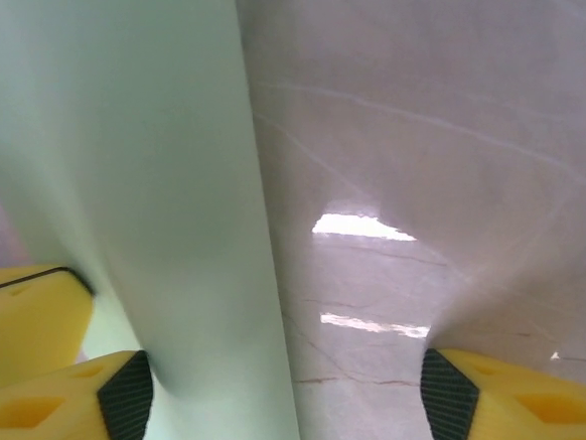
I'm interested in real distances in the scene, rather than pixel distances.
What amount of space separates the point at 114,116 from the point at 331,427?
4.21 inches

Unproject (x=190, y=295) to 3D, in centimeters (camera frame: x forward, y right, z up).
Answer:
(10.1, -2.6, -1.9)

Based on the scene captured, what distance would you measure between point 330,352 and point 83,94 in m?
0.084

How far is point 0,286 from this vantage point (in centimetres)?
10.5

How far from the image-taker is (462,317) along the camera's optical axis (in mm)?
85

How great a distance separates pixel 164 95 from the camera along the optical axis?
0.075 m

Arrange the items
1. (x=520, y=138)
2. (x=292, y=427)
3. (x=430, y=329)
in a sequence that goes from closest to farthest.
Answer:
1. (x=520, y=138)
2. (x=430, y=329)
3. (x=292, y=427)

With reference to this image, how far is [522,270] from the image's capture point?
7.5 cm

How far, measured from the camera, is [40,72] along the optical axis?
0.272ft

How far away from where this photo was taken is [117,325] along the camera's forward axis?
123 mm

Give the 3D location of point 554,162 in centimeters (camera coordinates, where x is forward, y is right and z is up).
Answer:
(6.3, 4.1, 0.9)

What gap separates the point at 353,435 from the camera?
0.120 meters

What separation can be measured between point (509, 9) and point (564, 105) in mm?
16

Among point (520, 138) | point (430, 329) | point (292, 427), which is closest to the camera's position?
point (520, 138)

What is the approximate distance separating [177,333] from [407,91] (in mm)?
86

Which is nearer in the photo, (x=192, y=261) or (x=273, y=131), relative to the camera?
(x=273, y=131)

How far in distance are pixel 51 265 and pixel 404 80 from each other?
4.40 inches

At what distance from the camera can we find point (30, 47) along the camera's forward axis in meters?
0.080

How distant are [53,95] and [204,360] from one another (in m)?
0.078

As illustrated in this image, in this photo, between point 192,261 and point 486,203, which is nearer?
point 486,203

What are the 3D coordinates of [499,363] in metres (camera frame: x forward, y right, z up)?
(0.080, 0.041, -0.029)

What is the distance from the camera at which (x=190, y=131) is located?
78mm
